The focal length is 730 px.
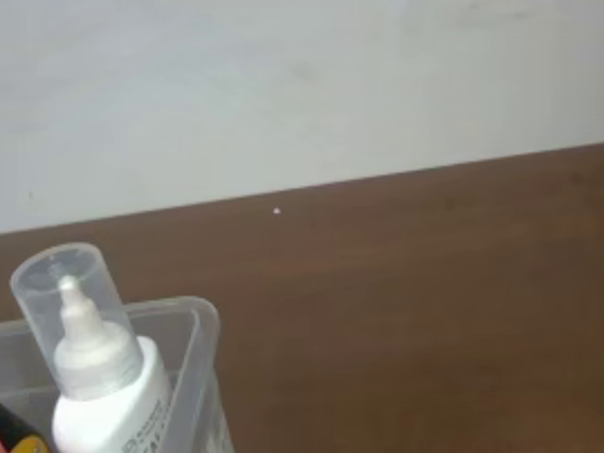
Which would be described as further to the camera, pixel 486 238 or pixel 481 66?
pixel 481 66

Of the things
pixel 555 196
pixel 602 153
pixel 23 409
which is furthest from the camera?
pixel 602 153

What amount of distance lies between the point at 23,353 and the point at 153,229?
314 millimetres

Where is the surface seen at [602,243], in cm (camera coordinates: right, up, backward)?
(19.3, -1.1, -45.9)

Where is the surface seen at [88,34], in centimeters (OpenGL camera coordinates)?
(-17.0, 15.3, -59.9)

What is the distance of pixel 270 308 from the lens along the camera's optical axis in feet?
1.55

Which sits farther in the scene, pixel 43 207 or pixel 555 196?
pixel 43 207

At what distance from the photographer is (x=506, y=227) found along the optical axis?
0.50 m

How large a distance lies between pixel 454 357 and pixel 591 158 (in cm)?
26.8

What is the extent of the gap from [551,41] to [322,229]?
230 millimetres

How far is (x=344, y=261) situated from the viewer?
507 millimetres

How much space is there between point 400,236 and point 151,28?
10.26 inches

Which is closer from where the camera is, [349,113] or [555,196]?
[555,196]

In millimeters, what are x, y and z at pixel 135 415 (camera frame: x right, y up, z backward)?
(-56, -64, -245)

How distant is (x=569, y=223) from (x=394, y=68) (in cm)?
19.0

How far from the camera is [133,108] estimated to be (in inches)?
24.55

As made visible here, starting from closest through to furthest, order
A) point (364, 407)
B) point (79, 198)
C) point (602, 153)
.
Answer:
point (364, 407), point (602, 153), point (79, 198)

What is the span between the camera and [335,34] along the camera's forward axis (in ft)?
1.90

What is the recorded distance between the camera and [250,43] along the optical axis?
58.9 cm

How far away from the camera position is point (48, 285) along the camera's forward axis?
0.787 ft

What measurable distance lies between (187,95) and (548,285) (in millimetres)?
336

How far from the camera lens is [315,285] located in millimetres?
487

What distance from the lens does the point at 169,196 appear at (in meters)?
0.66
